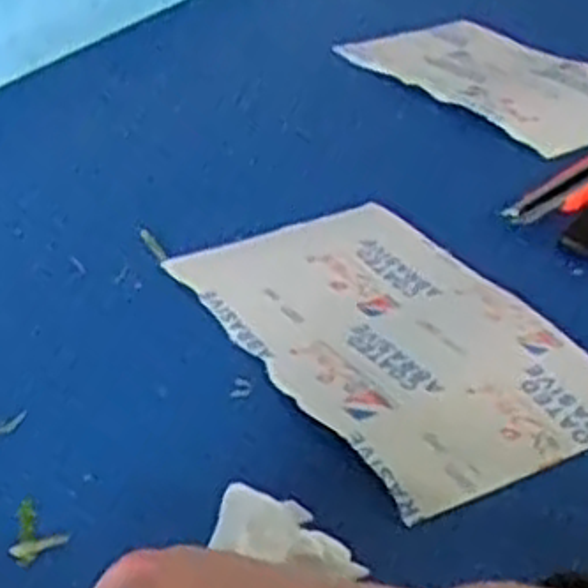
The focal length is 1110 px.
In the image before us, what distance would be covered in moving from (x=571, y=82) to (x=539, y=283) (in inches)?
11.52

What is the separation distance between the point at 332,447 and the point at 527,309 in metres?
0.148

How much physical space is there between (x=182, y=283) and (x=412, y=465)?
0.184 meters

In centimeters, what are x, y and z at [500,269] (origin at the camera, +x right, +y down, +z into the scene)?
(11.5, -1.4, 61.3)

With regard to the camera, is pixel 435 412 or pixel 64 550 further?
pixel 435 412

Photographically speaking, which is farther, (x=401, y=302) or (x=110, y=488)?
(x=401, y=302)

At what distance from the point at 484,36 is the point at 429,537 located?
0.589m

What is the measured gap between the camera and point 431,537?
446 millimetres

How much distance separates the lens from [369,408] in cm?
49.7

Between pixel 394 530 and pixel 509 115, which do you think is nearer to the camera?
pixel 394 530

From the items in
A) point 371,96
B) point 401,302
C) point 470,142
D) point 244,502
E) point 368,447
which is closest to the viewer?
point 244,502

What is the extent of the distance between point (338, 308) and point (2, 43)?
4.939ft

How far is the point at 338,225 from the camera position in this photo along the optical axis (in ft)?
2.099

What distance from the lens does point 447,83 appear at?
0.825 m

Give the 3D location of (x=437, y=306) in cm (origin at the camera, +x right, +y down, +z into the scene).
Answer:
(7.4, 0.6, 57.5)

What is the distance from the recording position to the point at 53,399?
0.513 meters

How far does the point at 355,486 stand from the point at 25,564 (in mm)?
135

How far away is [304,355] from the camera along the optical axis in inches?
21.17

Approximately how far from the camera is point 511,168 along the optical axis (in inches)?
29.67

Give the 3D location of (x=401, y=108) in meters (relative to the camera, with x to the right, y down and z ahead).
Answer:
(0.083, -0.143, 0.849)

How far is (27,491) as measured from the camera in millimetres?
461

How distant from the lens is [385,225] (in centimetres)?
64.5

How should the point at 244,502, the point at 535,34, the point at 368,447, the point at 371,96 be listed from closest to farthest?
1. the point at 244,502
2. the point at 368,447
3. the point at 371,96
4. the point at 535,34
